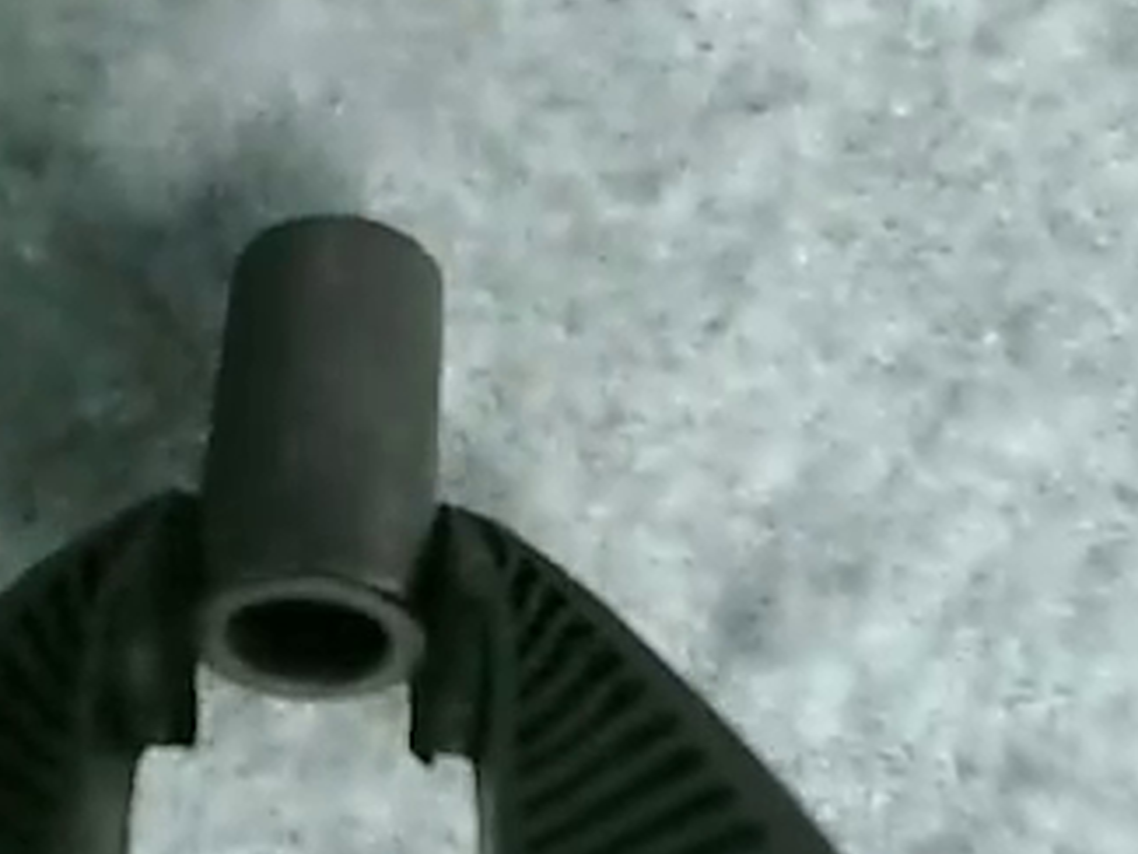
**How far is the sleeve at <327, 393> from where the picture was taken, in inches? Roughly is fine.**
5 in

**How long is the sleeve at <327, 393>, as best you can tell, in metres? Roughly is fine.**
0.04 m

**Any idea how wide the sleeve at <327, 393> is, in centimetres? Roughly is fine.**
2 cm

